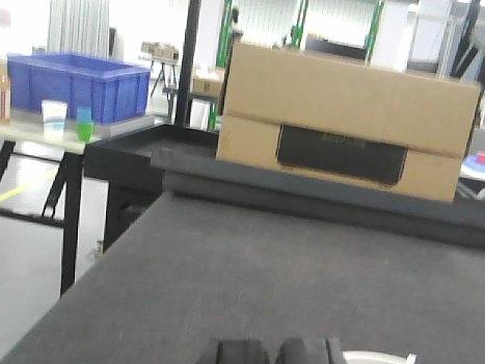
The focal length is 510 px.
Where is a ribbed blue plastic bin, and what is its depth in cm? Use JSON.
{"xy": [110, 87], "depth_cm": 169.9}
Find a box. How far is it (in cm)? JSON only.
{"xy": [428, 176], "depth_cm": 100.5}
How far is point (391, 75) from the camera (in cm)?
96.3
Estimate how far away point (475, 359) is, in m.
0.584
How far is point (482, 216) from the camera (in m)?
0.989
